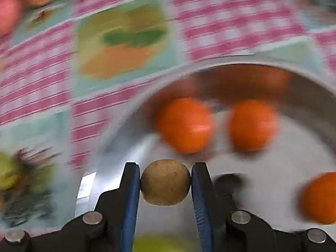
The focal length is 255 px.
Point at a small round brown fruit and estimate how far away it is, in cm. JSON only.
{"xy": [166, 183], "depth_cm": 11.8}
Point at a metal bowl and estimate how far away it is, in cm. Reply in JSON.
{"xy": [309, 90], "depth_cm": 16.8}
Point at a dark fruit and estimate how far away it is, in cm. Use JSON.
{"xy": [228, 181], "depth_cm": 16.0}
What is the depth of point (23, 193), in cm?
21.8
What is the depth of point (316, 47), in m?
0.204
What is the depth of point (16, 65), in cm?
29.6
